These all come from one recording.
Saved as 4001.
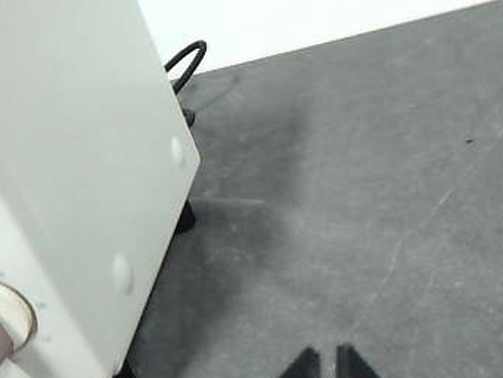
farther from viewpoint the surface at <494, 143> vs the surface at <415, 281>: the surface at <494, 143>
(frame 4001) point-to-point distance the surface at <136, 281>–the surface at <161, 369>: 4.7 centimeters
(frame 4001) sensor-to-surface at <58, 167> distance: 28.2 centimeters
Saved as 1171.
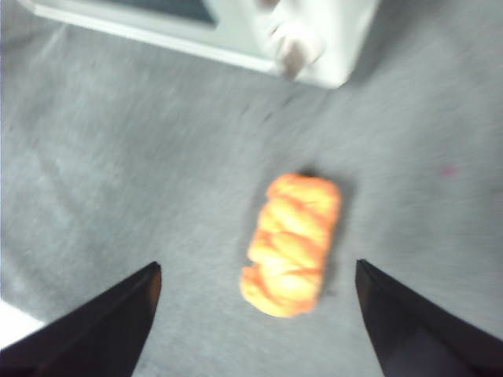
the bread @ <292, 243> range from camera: 26.2 centimeters
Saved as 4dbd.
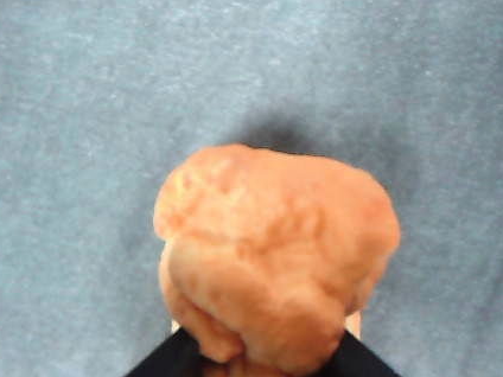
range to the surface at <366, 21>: 15.0 centimeters
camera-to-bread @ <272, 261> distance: 9.6 centimeters
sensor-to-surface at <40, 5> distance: 15.6 centimeters
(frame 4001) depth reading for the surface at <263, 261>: 39.1 centimeters
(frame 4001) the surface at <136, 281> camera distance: 32.8 centimeters
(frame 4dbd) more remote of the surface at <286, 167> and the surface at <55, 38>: the surface at <55, 38>
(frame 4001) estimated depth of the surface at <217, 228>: 44.0 centimeters
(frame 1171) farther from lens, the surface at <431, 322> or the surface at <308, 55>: the surface at <308, 55>
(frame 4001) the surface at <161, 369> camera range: 33.5 centimeters
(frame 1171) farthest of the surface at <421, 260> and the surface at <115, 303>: the surface at <421, 260>
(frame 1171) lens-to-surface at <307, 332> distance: 27.9 centimeters
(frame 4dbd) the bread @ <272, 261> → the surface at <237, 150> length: 2.8 centimeters
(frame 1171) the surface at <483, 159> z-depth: 27.5 centimeters
